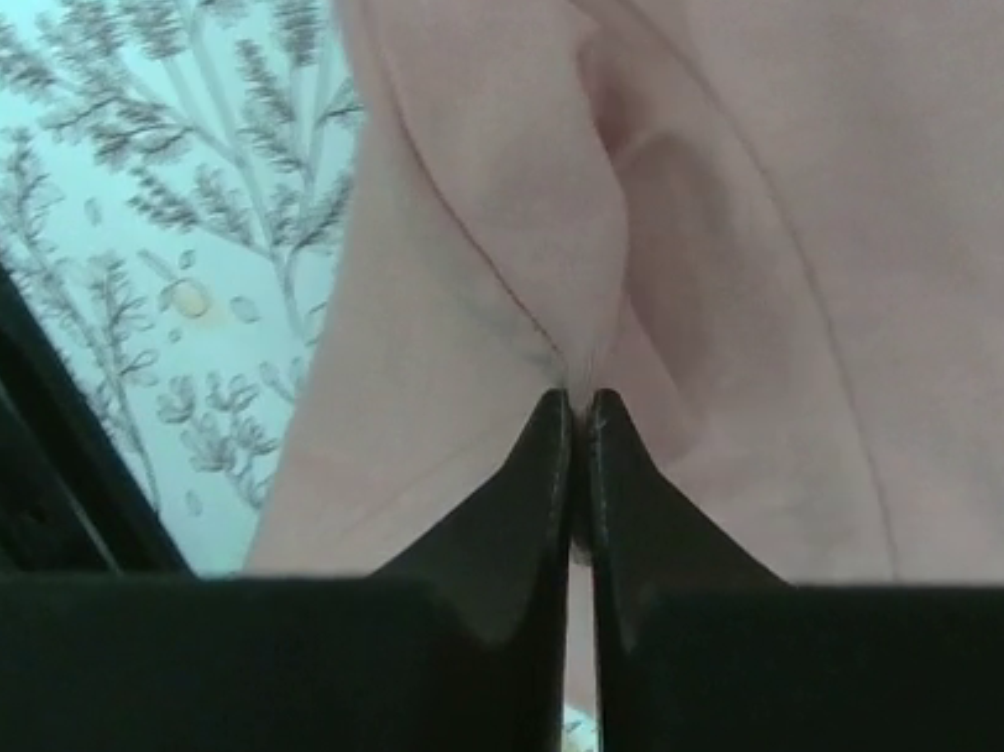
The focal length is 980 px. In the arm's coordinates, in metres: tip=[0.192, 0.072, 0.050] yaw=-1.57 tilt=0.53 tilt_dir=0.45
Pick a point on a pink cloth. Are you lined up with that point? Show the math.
Pink cloth: pixel (829, 40)
Spot straight below the gripper: (611, 356)
Error right in the image ≈ 0.031 m
Error up in the image ≈ 0.051 m
Image right, in the arm's axes = (cos(yaw), sin(yaw)) = (cos(-1.57), sin(-1.57)) = (0.001, -1.000)
Image up, in the arm's axes = (-sin(yaw), cos(yaw)) = (1.000, 0.001)
Move = error right × image right + error up × image up = 0.031 × (0.001, -1.000) + 0.051 × (1.000, 0.001) = (0.051, -0.031) m
Target = tip + move = (0.192, 0.072) + (0.051, -0.031) = (0.243, 0.041) m
Length of the move = √(0.051² + (-0.031)²) = 0.060 m
Lined up (within 0.02 m)? 0.060 ≥ 0.02, so no
